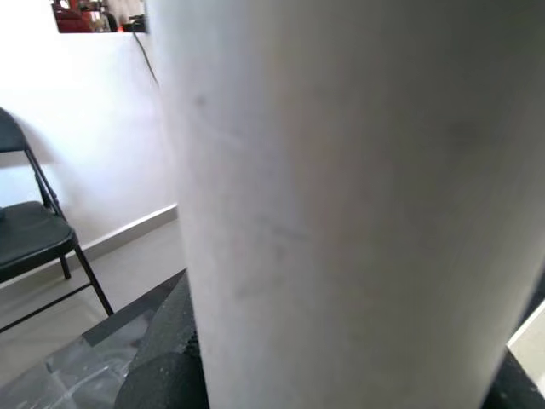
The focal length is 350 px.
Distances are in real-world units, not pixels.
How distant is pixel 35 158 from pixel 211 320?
1.172m

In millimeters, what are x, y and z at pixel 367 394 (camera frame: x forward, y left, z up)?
(63, -17, -35)

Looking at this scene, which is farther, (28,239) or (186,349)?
(28,239)

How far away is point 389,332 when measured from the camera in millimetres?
58

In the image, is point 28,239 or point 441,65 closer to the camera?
point 441,65

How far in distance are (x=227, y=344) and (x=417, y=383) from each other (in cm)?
3.5

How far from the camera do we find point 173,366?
0.062 meters

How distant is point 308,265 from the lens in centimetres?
5.6

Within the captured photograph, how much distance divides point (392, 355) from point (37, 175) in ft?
3.877

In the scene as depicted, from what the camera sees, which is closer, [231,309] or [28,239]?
[231,309]

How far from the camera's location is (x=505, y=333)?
0.211 feet

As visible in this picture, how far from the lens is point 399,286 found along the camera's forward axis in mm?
55

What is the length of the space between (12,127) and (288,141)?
1181 mm

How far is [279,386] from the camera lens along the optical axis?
2.55 inches

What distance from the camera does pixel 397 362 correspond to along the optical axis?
0.199 ft

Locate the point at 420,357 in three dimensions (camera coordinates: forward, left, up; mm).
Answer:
(60, -25, -27)

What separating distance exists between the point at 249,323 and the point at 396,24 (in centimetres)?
5.2

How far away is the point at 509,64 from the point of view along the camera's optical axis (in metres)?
0.046

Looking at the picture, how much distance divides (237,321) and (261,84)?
0.041m

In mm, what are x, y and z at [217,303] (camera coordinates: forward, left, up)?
(64, 10, -19)

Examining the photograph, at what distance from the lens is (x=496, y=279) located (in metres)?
0.057
